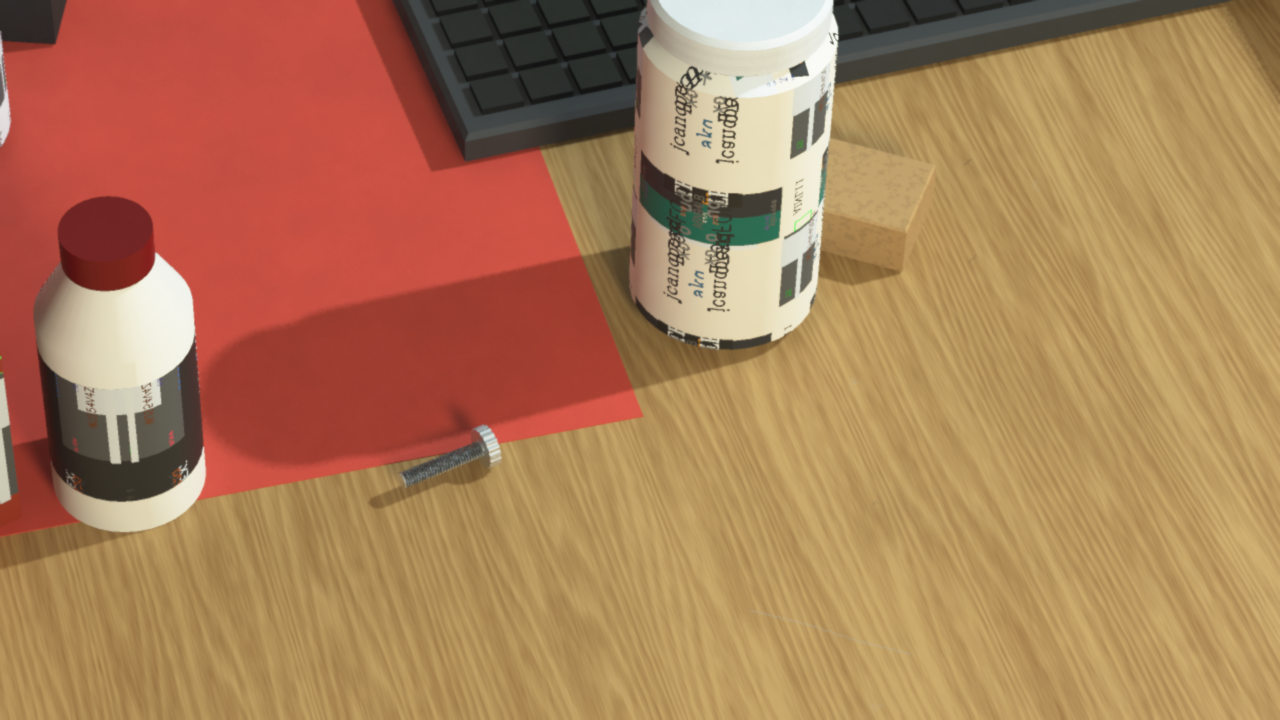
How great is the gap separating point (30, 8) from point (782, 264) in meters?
0.316

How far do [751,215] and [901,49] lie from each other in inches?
6.84

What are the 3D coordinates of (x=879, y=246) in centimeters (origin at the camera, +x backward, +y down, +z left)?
(-138.1, -4.0, -8.5)

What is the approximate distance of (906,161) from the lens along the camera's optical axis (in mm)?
1397

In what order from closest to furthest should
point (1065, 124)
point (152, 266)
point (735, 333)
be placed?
point (152, 266) < point (735, 333) < point (1065, 124)

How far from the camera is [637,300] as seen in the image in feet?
4.459

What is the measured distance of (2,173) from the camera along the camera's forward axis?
1.409 m

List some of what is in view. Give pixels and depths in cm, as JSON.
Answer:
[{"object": "bottle", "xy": [119, 372], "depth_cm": 123.6}]

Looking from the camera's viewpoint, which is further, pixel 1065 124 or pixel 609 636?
pixel 1065 124

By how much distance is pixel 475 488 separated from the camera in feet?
4.292

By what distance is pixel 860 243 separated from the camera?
1383 millimetres

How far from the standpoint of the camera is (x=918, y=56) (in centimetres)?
145.7

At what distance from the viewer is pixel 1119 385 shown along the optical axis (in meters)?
1.350

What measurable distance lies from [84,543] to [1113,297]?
1.228 feet

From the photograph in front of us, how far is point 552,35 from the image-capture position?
57.01 inches

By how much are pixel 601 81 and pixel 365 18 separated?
105 millimetres

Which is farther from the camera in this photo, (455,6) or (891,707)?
(455,6)

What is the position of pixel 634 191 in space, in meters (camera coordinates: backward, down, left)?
(-1.332, -0.058, 0.002)
